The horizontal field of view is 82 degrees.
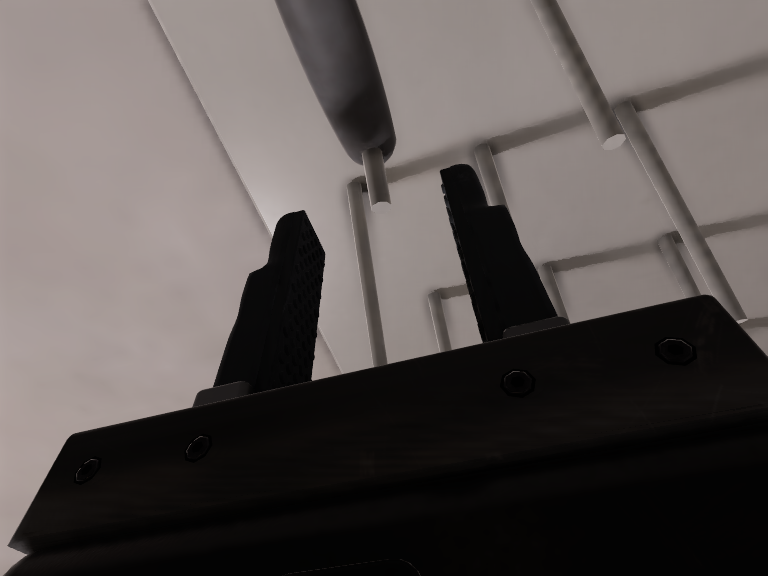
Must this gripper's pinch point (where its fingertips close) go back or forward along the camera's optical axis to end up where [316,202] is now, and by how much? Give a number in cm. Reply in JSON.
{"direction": "forward", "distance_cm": 14.7}

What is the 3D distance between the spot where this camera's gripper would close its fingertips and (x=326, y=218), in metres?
0.160

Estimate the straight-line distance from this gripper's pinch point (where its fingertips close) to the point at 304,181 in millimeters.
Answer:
154

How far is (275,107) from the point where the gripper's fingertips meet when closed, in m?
0.151

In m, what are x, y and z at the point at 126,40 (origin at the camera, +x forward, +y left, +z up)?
(0.253, 0.148, 0.142)

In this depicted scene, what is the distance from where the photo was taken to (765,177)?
291mm

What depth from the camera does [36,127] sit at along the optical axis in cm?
28.2

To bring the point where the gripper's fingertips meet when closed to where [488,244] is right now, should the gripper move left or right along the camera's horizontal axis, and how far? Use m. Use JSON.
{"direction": "right", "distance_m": 0.027}

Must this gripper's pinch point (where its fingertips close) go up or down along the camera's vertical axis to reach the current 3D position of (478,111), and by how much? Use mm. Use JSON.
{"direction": "up", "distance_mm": 80}

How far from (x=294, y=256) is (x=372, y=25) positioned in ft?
0.567

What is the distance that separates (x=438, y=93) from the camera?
0.850 ft

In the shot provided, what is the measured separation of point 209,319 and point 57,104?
18.2 cm

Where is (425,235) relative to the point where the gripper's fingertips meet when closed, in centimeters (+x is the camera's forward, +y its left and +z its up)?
(16.2, -3.1, 1.2)

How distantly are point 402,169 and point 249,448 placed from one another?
24.3 cm

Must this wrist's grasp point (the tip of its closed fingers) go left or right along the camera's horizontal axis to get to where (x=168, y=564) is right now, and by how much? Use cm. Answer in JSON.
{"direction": "left", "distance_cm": 2.6}

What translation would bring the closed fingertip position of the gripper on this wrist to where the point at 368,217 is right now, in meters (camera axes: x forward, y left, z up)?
(0.154, 0.009, 0.023)

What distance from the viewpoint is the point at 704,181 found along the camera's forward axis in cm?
29.2

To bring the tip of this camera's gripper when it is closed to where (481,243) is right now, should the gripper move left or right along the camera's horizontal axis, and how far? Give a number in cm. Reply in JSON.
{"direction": "right", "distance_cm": 2.5}

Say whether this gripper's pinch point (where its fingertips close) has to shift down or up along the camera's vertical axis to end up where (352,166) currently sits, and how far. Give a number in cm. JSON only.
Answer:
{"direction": "up", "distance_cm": 5.3}

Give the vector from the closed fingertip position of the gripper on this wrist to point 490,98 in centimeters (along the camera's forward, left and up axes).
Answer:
(10.9, -6.5, 8.6)
